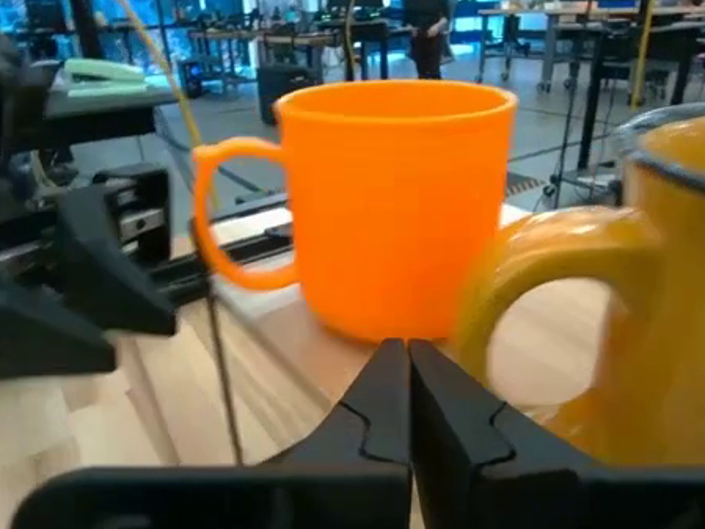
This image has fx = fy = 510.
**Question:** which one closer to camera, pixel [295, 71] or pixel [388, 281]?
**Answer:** Pixel [388, 281]

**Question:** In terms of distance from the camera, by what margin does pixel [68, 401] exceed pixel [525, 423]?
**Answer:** ~0.334 metres

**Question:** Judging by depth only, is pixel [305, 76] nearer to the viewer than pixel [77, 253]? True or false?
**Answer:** False

